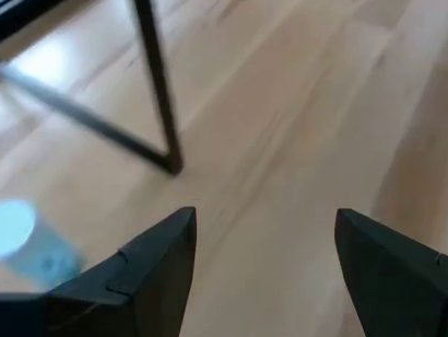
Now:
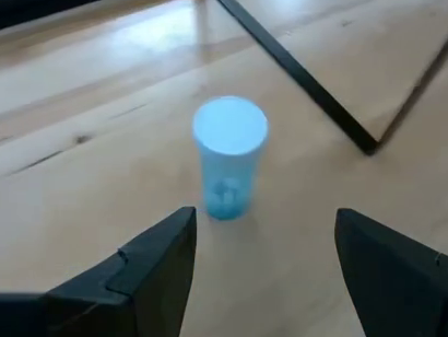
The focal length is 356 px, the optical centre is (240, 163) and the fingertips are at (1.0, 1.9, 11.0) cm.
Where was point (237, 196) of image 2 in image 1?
[64, 264]
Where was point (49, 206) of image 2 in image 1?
out of view
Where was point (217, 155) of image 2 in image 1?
[11, 252]
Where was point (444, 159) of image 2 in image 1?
[235, 153]
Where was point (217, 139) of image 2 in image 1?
[0, 243]
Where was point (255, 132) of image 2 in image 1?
[24, 224]
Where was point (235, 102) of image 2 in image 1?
[3, 206]
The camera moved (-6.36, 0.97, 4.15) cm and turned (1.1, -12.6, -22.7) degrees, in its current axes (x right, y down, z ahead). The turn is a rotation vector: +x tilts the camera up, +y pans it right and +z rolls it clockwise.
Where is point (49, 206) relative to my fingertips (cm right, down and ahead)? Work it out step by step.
In image 1: out of view, so can't triangulate
Estimated depth ~ 16.7 cm
Right of the camera = (x - centre x) * depth / focal length = (49 - 240) * 16.7 / 356 = -9.0 cm
Down from the camera = (y - centre y) * depth / focal length = (206 - 163) * 16.7 / 356 = 2.0 cm
From the fingertips = (right, down, depth) - fingertips = (-9.0, 2.0, 16.7) - (1.0, 1.9, 11.0) = (-10.0, 0.1, 5.7) cm
If I closed now, would that point be between the fingertips? no
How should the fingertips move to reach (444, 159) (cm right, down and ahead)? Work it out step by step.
In image 1: (235, 153)
Lens distortion: small
Corrected for the turn = (235, 153) rotated by (-1.1, 12.6, 22.7) degrees = (315, 174)
Parallax in x = 315 - 444 = -129 px
Pixels from centre = 315 - 240 = 75 px
Depth = (focal length * move right - pixels from centre * move ahead) / parallax = (356 * (-6.36) - 75 * 4.15) / (-129) = (-2264.16 - 311.25) / (-129) = -2575.41 / (-129) = 20.0 cm
Right of the camera = (x - centre x) * depth / focal length = (444 - 240) * 20.0 / 356 = 11.5 cm
Down from the camera = (y - centre y) * depth / focal length = (159 - 163) * 20.0 / 356 = -0.2 cm
From the fingertips = (right, down, depth) - fingertips = (11.5, -0.2, 20.0) - (1.0, 1.9, 11.0) = (10.5, -2.1, 9.0) cm
If I closed now, would that point be between the fingertips? no
